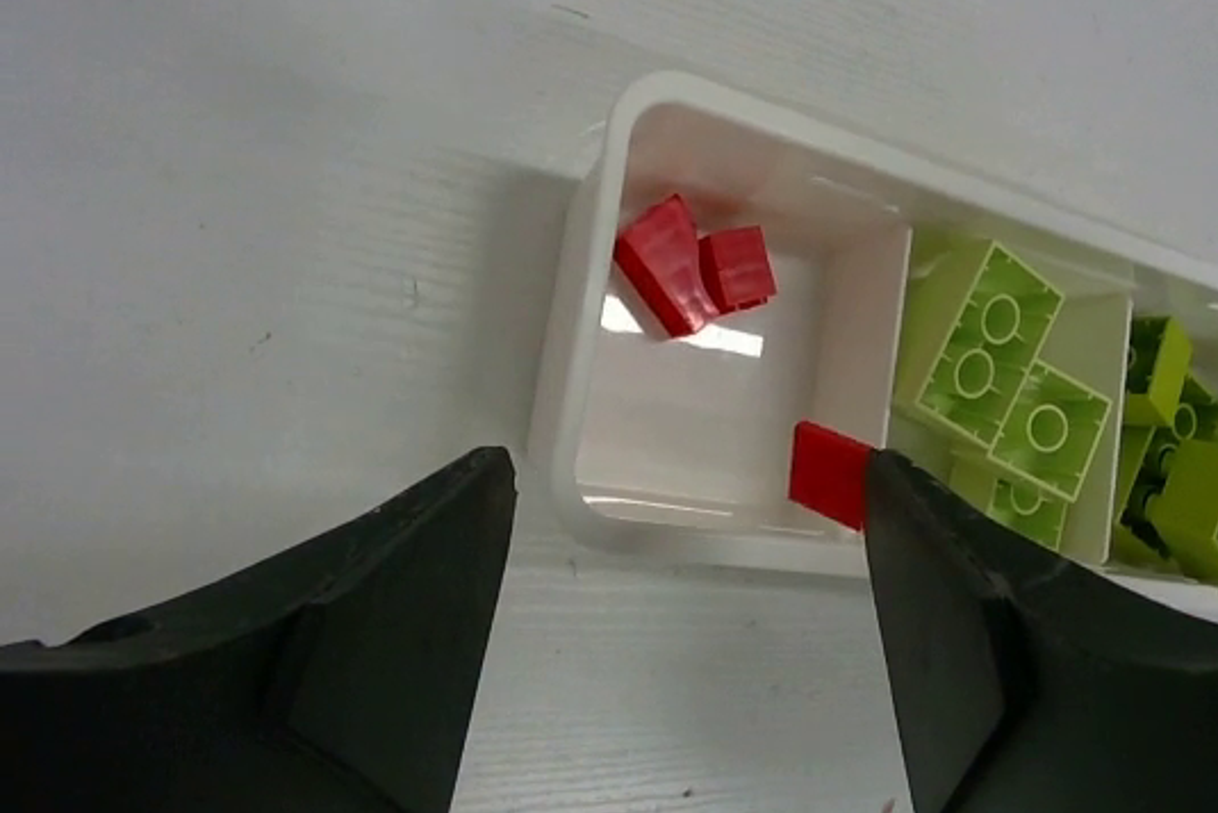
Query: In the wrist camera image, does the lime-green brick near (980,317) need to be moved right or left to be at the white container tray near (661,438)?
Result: left
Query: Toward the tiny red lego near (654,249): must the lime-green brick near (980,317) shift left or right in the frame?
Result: left
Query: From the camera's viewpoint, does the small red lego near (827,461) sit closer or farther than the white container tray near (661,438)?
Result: closer
